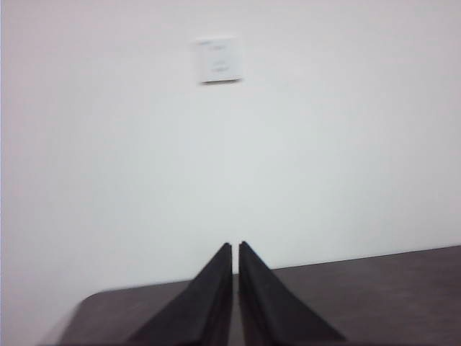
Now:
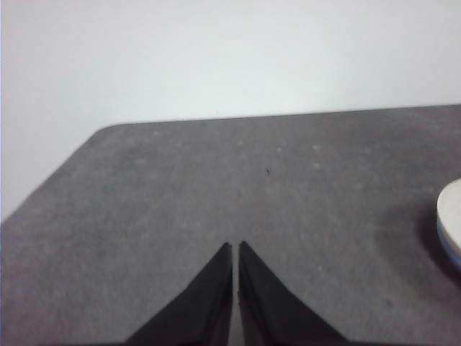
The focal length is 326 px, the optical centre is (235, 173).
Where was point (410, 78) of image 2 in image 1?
[353, 237]
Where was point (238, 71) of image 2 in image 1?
[206, 241]
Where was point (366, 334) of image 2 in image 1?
out of view
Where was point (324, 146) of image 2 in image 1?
hidden
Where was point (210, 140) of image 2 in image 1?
hidden
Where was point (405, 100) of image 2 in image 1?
[353, 254]
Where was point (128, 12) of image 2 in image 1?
[108, 202]
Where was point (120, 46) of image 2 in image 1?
[99, 229]
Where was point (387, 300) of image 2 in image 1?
out of view
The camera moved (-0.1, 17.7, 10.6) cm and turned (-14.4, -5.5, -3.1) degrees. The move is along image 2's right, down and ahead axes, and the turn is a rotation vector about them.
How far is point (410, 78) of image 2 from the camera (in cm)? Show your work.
Same point in image 1: (353, 237)
Lens distortion: small
Without the rotation = (353, 237) rotated by (14.4, 5.5, 3.1) degrees = (386, 162)
Parallax in y = 162 - 78 = 84 px
Pixels from centre = 162 - 173 = -11 px
Depth = (focal length * move down - pixels from centre * move ahead) / parallax = (326 * 17.7 - (-11) * 10.6) / 84 = (5770.2 - (-116.6)) / 84 = 5886.8 / 84 = 70.1 cm
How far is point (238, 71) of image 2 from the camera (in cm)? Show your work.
Same point in image 1: (206, 241)
Lens distortion: small
Without the rotation = (206, 241) rotated by (14.4, 5.5, 3.1) degrees = (236, 157)
Parallax in y = 157 - 71 = 86 px
Pixels from centre = 157 - 173 = -16 px
Depth = (focal length * move down - pixels from centre * move ahead) / parallax = (326 * 17.7 - (-16) * 10.6) / 86 = (5770.2 - (-169.6)) / 86 = 5939.8 / 86 = 69.1 cm
